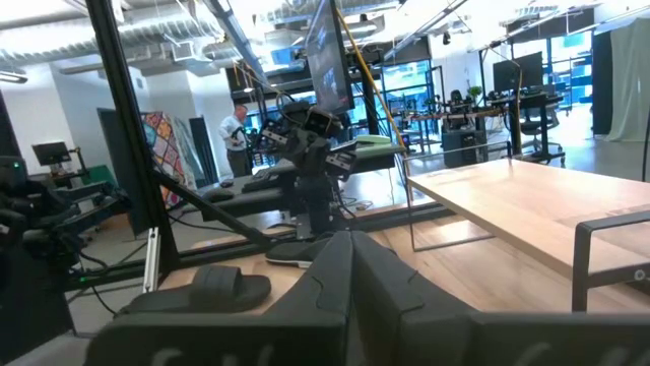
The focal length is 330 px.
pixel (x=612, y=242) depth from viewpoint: 25.1 cm
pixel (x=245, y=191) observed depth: 114.7 cm
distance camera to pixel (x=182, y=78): 484.0 cm
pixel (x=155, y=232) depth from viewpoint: 73.7 cm
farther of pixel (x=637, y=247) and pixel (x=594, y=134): pixel (x=594, y=134)
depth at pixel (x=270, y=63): 493.9 cm
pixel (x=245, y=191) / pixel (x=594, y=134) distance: 498.1 cm
